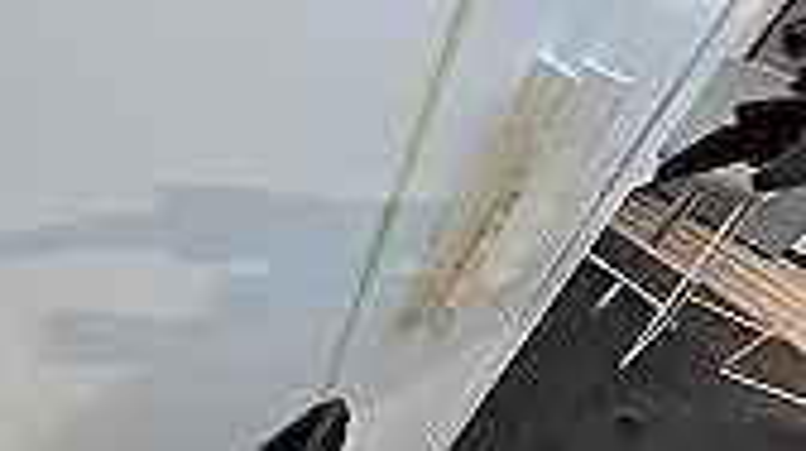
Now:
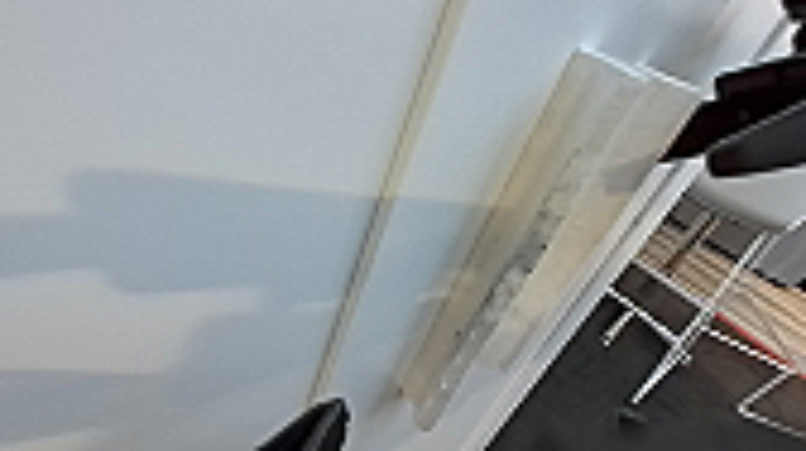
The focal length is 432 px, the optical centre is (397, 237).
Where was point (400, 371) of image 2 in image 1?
[414, 301]
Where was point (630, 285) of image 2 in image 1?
[620, 257]
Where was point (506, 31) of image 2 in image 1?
[486, 50]
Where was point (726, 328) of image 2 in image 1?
[710, 295]
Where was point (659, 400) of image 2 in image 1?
[647, 363]
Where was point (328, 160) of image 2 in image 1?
[378, 135]
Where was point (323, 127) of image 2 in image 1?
[377, 115]
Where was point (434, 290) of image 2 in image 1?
[440, 232]
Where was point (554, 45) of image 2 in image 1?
[519, 55]
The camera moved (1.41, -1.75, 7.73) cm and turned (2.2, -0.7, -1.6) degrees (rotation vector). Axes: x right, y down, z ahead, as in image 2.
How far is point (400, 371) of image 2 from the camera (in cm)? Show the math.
Same point in image 1: (414, 301)
Lens distortion: small
Corrected for the turn = (414, 301) rotated by (-2.2, 0.7, 1.6) degrees = (417, 319)
Disparity in y = 319 - 371 = -52 px
Pixels from centre = 319 - 237 = 82 px
Depth = (focal length × move down - pixels from centre × move ahead) / disparity = (432 × (-1.75) - 82 × 7.73) / (-52) = (-756 - 633.86) / (-52) = -1389.86 / (-52) = 26.7 cm
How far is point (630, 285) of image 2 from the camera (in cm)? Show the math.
Same point in image 1: (620, 257)
Lens distortion: small
Corrected for the turn = (620, 257) rotated by (-2.2, 0.7, 1.6) degrees = (626, 280)
Disparity in y = 280 - 285 = -5 px, too small to triangulate
Estimated depth ≈ 227.5 cm
